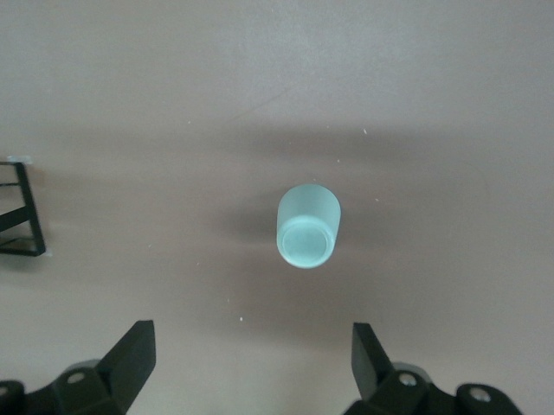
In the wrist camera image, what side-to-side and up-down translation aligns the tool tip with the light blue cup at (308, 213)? Right by 4.1 centimetres, up by 3.6 centimetres
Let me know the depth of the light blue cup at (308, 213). ~32.5 centimetres
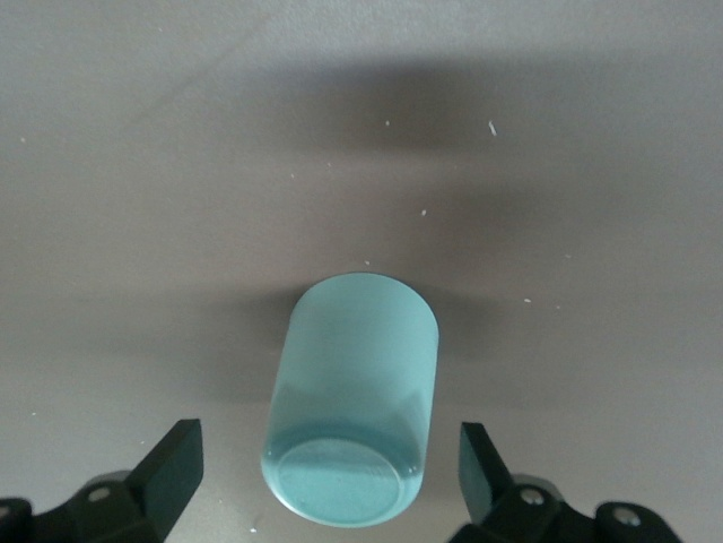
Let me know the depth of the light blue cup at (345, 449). ~13.5 centimetres
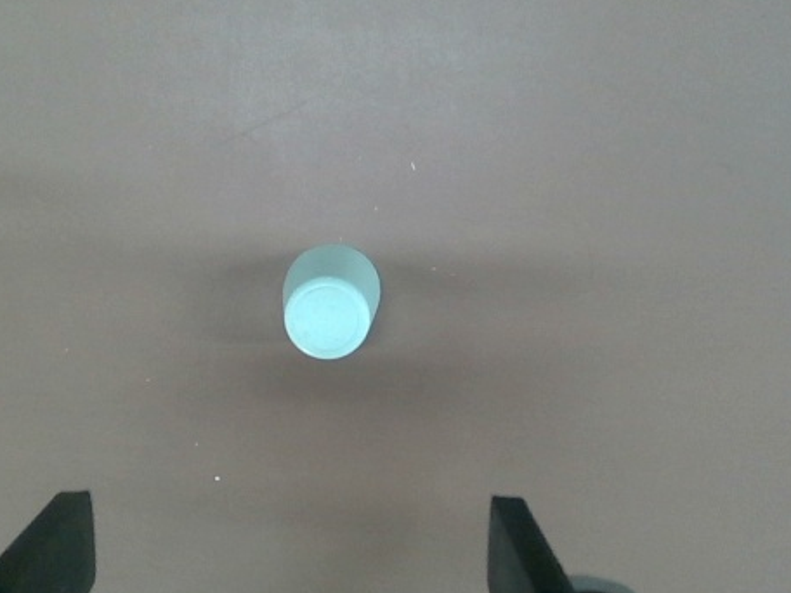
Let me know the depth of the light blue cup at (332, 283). ~43.6 centimetres
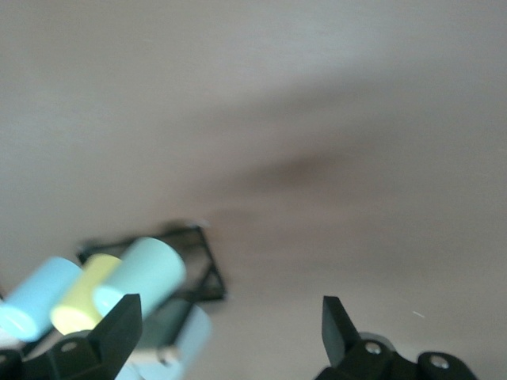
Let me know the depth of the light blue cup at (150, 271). ~34.8 centimetres
